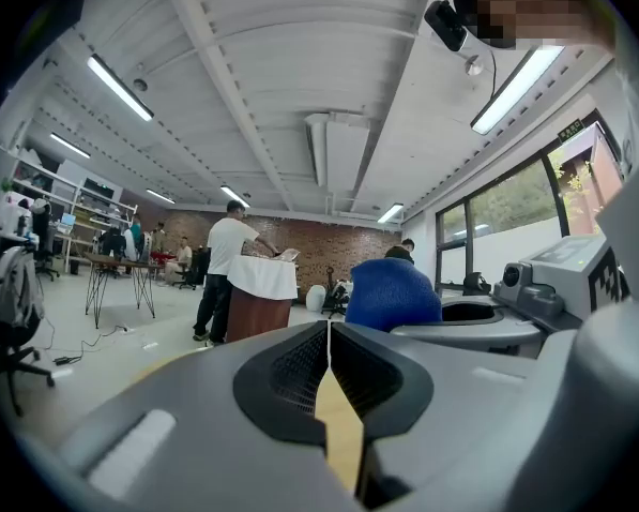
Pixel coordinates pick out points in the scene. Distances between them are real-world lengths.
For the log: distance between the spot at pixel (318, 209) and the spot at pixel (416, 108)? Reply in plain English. About 11.8 ft.
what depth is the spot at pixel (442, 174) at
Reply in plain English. Its depth is about 7.3 ft.
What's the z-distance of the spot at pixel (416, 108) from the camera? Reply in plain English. Its depth is about 4.0 ft.
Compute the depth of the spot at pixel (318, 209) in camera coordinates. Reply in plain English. It's 15.2 ft away.
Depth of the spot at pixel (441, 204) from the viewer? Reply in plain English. It's roughly 9.1 ft from the lens.
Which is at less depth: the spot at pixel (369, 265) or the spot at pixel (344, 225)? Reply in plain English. That would be the spot at pixel (369, 265).
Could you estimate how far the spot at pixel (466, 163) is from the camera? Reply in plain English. It's roughly 5.8 ft from the lens.
